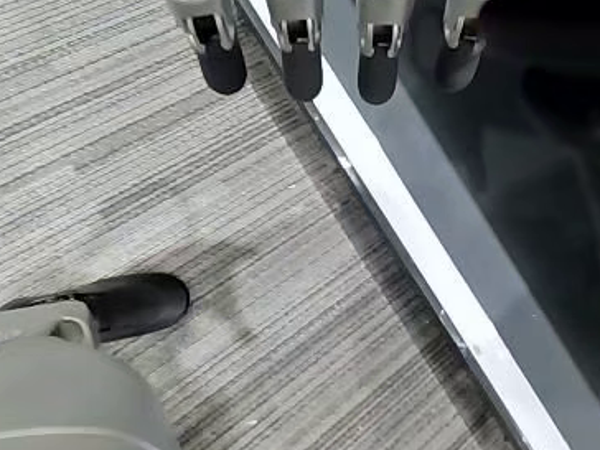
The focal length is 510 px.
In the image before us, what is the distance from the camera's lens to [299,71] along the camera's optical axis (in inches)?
7.10

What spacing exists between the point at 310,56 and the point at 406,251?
376mm

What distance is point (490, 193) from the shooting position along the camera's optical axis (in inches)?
21.51

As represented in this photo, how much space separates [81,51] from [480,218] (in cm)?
49.9

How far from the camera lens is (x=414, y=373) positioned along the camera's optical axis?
27.10 inches

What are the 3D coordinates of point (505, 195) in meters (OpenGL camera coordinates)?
(0.229, 0.033, -0.550)

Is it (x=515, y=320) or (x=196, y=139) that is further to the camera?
(x=196, y=139)

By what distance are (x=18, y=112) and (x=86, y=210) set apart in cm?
12.9

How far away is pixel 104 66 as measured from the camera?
2.117 ft

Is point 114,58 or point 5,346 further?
point 114,58

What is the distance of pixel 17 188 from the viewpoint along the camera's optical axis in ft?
2.018

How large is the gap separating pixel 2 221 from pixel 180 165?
0.191m

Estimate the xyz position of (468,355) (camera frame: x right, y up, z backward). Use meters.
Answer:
(0.179, -0.138, -0.532)

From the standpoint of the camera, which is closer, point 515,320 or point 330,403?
point 515,320

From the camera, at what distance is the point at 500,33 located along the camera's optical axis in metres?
0.060

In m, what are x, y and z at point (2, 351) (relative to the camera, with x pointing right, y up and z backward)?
(-0.118, -0.051, -0.230)

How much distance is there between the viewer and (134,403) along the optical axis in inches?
8.27

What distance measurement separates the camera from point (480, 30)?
6.3 centimetres

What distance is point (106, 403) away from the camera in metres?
0.197

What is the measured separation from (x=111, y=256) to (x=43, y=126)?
16.4cm

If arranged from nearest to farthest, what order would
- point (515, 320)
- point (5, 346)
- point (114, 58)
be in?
point (5, 346) < point (515, 320) < point (114, 58)

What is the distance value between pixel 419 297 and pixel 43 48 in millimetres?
550

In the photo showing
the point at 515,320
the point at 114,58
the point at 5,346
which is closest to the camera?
the point at 5,346
